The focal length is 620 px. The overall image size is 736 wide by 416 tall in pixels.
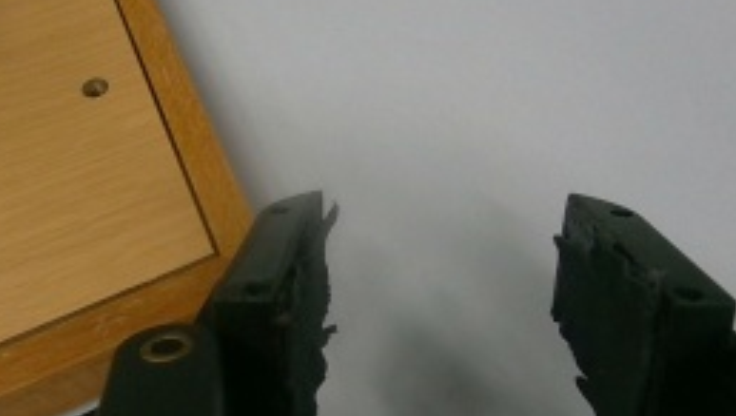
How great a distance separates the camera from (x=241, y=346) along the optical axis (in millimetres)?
72

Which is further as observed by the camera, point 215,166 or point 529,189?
point 529,189

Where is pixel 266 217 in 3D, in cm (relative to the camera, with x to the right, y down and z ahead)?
(-1.5, 0.2, 9.2)

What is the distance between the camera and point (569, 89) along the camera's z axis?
169 mm

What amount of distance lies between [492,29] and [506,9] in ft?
0.033

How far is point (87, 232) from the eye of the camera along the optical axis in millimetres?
123

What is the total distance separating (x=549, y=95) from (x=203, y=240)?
0.330 ft

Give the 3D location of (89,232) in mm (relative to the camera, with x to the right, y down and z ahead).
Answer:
(-55, 5, 123)

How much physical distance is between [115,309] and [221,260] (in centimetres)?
2.1

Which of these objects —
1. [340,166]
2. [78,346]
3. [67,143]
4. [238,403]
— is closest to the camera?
[238,403]

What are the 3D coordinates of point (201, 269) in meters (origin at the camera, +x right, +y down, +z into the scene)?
(-0.032, 0.012, 0.118)

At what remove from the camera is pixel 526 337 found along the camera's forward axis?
0.133 meters

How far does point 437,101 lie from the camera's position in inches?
6.57

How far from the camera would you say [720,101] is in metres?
0.168

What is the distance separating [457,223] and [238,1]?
0.097 meters

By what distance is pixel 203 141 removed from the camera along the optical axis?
13.4 centimetres

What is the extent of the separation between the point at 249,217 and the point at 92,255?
0.031 m

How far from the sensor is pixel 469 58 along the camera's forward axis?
17.5cm

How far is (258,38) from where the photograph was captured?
17.9 cm

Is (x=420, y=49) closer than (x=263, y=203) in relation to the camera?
No

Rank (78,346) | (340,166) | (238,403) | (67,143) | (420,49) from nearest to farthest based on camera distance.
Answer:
(238,403) < (78,346) < (67,143) < (340,166) < (420,49)

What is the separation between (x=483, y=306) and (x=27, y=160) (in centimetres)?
10.2

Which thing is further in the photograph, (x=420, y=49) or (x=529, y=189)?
(x=420, y=49)
